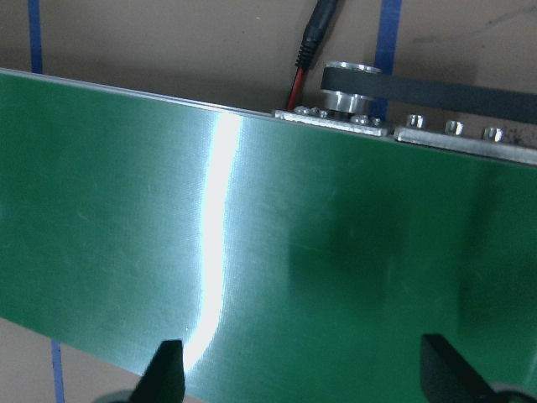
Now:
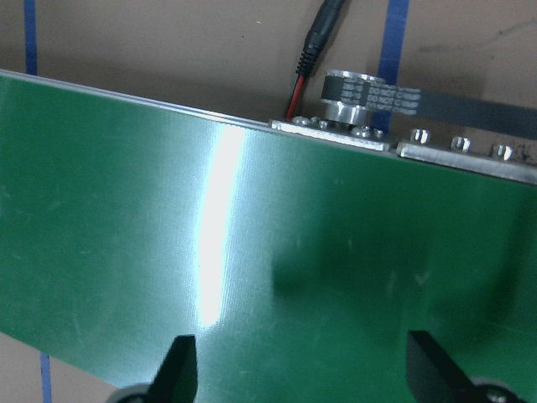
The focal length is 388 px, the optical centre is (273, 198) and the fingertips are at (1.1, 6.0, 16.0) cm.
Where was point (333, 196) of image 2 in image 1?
[333, 179]
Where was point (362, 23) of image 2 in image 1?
[358, 16]
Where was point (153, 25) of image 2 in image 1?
[156, 24]
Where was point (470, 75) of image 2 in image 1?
[462, 63]
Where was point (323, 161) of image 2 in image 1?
[324, 147]
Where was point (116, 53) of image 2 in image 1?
[118, 51]
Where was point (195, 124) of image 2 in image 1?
[194, 115]
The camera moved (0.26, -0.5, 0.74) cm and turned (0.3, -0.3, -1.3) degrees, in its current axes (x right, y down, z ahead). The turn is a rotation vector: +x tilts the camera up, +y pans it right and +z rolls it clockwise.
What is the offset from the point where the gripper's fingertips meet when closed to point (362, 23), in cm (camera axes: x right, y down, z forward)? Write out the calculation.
In image 1: (358, 16)
Lens distortion: small
Corrected for the turn = (358, 16) rotated by (-0.3, 0.3, 1.3) degrees = (364, 20)
Parallax in y = 20 - 23 = -3 px, too small to triangulate
Depth by eye ≈ 20.0 cm
Right of the camera = (x - centre x) · depth / focal length = (362 - 273) · 20.0 / 388 = 4.6 cm
Down from the camera = (y - centre y) · depth / focal length = (23 - 198) · 20.0 / 388 = -9.0 cm
Offset = (right, down, depth) - fingertips = (4.6, -9.0, 20.0) - (1.1, 6.0, 16.0) = (3.5, -15.0, 4.0) cm
Between the fingers? no
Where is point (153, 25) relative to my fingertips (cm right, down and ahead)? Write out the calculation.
In image 1: (156, 24)
Lens distortion: small
Corrected for the turn = (156, 24) rotated by (-0.3, 0.3, 1.3) degrees = (162, 24)
Parallax in x = 162 - 153 = 9 px, too small to triangulate
Depth by eye ≈ 23.8 cm
Right of the camera = (x - centre x) · depth / focal length = (153 - 273) · 23.8 / 388 = -7.4 cm
Down from the camera = (y - centre y) · depth / focal length = (25 - 198) · 23.8 / 388 = -10.6 cm
Offset = (right, down, depth) - fingertips = (-7.4, -10.6, 23.8) - (1.1, 6.0, 16.0) = (-8.5, -16.6, 7.8) cm
Between the fingers? no
